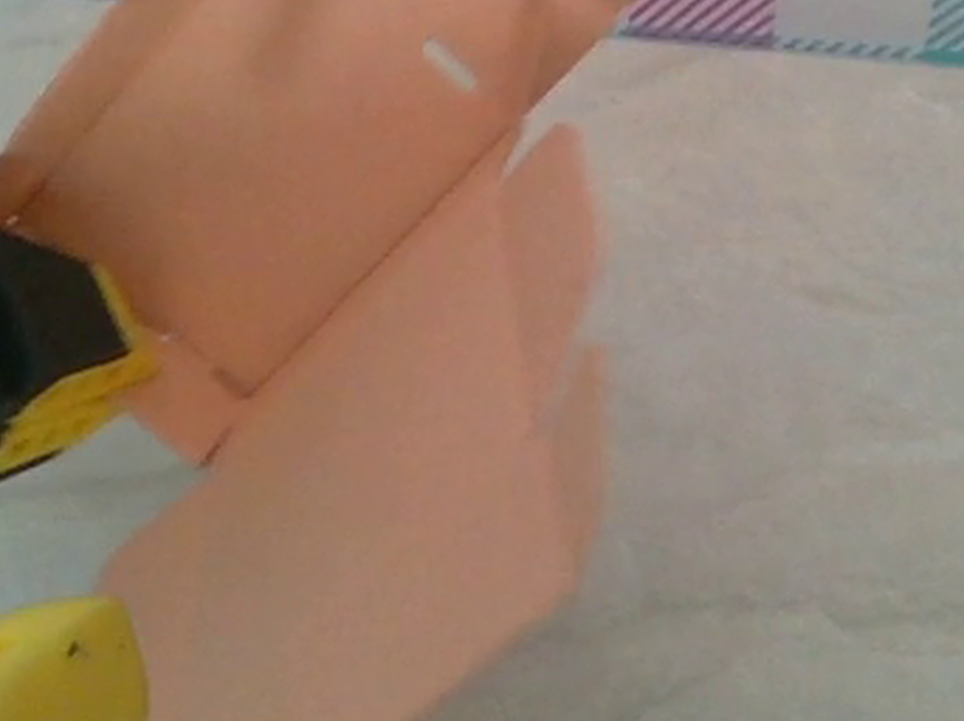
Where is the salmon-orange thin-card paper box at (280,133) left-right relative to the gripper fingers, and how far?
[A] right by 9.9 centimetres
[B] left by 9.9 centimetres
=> B
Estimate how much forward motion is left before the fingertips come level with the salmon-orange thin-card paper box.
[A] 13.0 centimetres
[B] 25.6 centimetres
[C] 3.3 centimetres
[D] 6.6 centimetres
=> B
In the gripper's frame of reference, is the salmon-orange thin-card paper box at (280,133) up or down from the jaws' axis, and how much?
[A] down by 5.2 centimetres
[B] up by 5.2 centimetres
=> A
